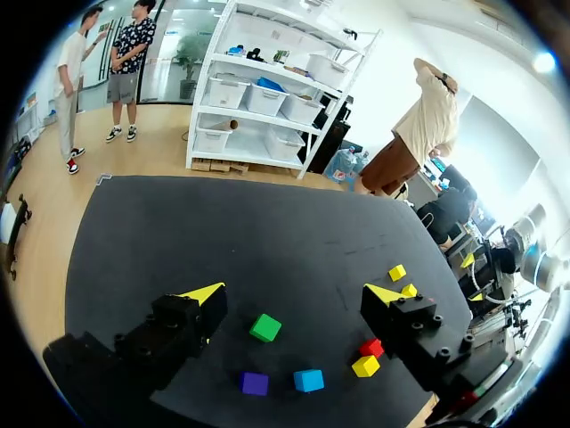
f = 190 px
Q1. how far the surface at (151, 125) from the surface at (354, 307)
Give it in m. Use a full sentence.
A1. A straight line from the surface at (151, 125) to the surface at (354, 307) would be 2.60 m long.

Q2. Compute the depth of the surface at (404, 94) in camera coordinates. Give it in m. Use a full sentence.
A2. The surface at (404, 94) appears at a camera distance of 2.03 m.

Q3. How far away from the viewer does the surface at (315, 210) sit, in m? Use a full sentence.
A3. The camera sees the surface at (315, 210) at a depth of 0.47 m.

Q4. Quick one: depth of the surface at (205, 201), in m? Use a full sentence.
A4. In camera coordinates, the surface at (205, 201) has a depth of 0.35 m.

Q5. Estimate how far from the lens the surface at (403, 90) is. Give it in m. Tell me briefly.
A5. The depth of the surface at (403, 90) is 1.99 m.

Q6. does the surface at (151, 125) sit further than 3.2 m away from the lens
True or false?
A6. False

Q7. From this vantage point, how far off is the surface at (451, 251), in m? Tell me briefly.
A7. The depth of the surface at (451, 251) is 1.81 m.

